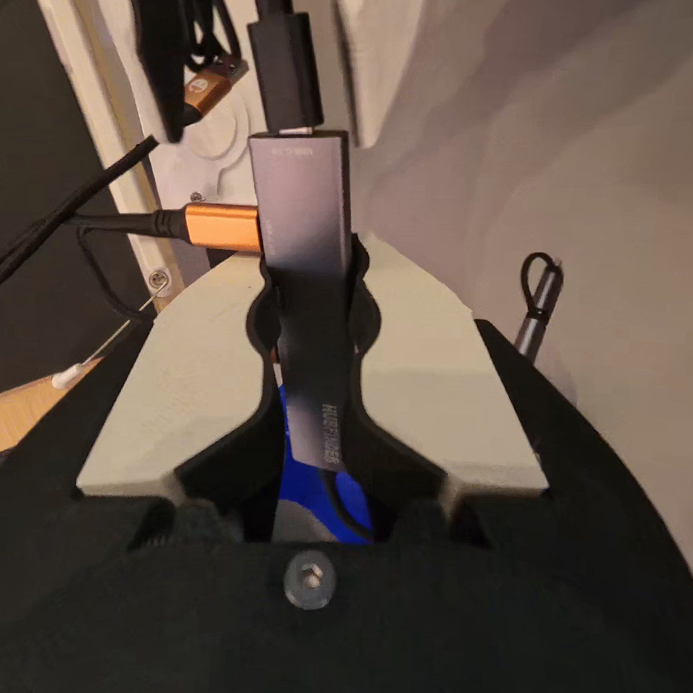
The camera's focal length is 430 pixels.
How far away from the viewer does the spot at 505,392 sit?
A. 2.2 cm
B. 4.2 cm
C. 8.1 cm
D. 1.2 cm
C.

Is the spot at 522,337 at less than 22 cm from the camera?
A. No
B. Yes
A.

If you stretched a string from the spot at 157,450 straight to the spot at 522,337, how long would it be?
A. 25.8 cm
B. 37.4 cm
A.

